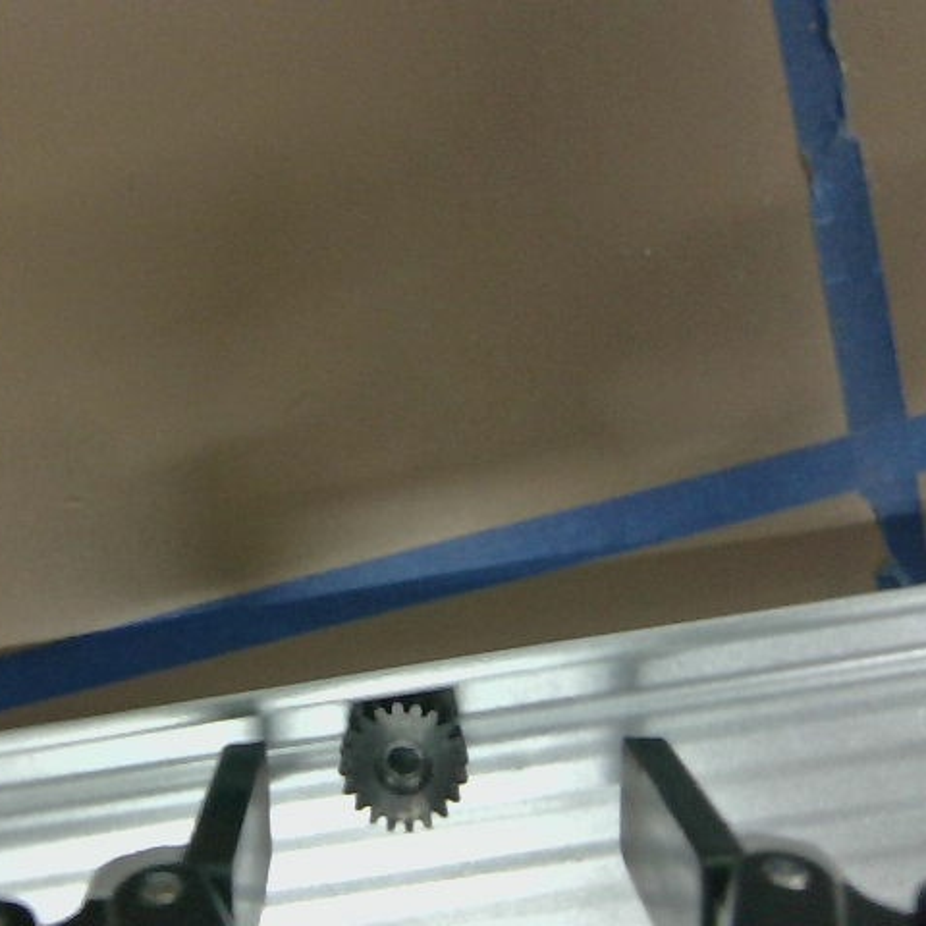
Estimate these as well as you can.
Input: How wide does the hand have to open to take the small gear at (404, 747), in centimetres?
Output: 2.1 centimetres.
